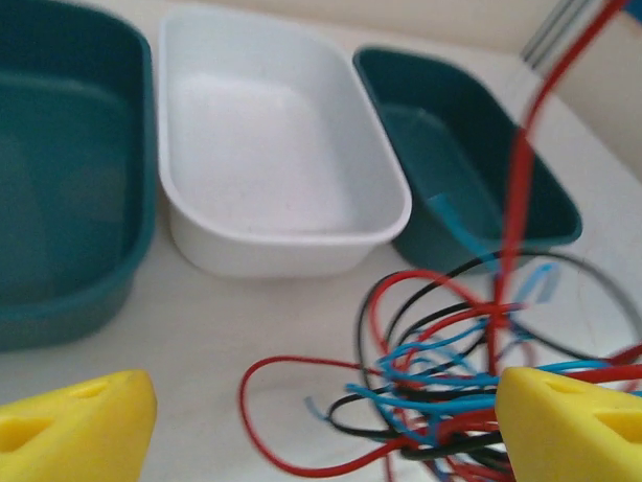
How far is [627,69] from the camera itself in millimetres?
635

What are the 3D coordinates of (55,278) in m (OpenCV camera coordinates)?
(-0.151, 0.021, 0.232)

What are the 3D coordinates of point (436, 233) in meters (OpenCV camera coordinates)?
(0.082, -0.005, 0.291)

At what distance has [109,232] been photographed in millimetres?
259

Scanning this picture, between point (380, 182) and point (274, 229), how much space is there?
0.283ft

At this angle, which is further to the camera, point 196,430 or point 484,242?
point 484,242

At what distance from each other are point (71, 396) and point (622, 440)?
0.09 metres

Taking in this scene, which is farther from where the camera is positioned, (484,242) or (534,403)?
(484,242)

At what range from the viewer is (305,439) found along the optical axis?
22.9 cm

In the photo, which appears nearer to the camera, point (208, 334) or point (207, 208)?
point (208, 334)

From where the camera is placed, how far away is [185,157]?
1.034 feet

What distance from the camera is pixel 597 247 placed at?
0.45m

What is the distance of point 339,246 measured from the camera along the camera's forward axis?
9.43 inches

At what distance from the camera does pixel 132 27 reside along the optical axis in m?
0.29

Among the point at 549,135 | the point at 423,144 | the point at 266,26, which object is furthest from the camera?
the point at 549,135

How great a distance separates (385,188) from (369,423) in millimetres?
158

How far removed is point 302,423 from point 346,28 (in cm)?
51.5

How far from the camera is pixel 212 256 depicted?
0.796ft

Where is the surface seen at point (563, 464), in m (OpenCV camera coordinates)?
(0.042, 0.038, 0.071)

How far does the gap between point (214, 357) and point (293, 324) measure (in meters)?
0.05

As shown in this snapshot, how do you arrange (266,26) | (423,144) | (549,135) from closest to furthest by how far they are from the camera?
1. (266,26)
2. (423,144)
3. (549,135)

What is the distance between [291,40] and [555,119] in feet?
1.47

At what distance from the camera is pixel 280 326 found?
26.4 cm
